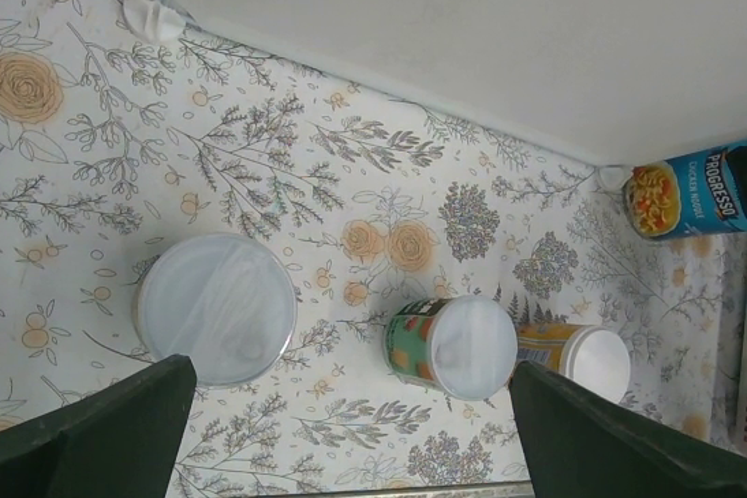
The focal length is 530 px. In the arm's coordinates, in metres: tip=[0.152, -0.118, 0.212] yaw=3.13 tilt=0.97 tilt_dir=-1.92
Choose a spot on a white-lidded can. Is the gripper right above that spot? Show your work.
White-lidded can: pixel (215, 302)
Where the gripper would land: (240, 347)
Error right in the image ~ -0.012 m
Error up in the image ~ 0.022 m
Image right, in the arm's axes = (cos(yaw), sin(yaw)) = (cos(3.13), sin(3.13)) = (-1.000, 0.012)
Image up, in the arm's axes = (-sin(yaw), cos(yaw)) = (-0.012, -1.000)
Move = error right * image right + error up * image up = -0.012 * (-1.000, 0.012) + 0.022 * (-0.012, -1.000) = (0.012, -0.022) m
New position = tip + move = (0.152, -0.118) + (0.012, -0.022) = (0.164, -0.140) m
Length of the move = sqrt(0.012**2 + (-0.022)**2) = 0.025 m
Lined up (within 0.02 m)? 0.025 >= 0.02, so no
